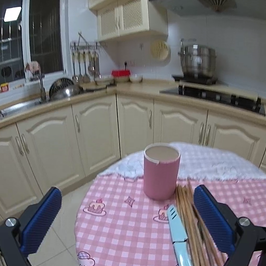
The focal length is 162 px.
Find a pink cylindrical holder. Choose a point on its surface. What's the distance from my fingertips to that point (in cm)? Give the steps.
Where the fingertips would meet: pixel (126, 184), depth ≈ 13.1 cm
Pink cylindrical holder: pixel (161, 172), depth ≈ 32.6 cm
Forward = object depth − fingertip depth = 32.6 − 13.1 = 19.5 cm
Right of the fingertips ≈ 7.1 cm
Down from the fingertips ≈ 2.8 cm
Distance = √(forward² + right² + down²) = √(19.5² + 7.1² + 2.8²) = 20.9 cm
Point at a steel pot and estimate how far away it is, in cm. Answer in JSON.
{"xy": [197, 60], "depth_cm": 96.4}
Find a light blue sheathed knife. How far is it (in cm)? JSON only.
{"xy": [180, 244], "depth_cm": 24.0}
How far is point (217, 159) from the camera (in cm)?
48.5
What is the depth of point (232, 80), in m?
1.119
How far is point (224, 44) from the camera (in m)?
1.023
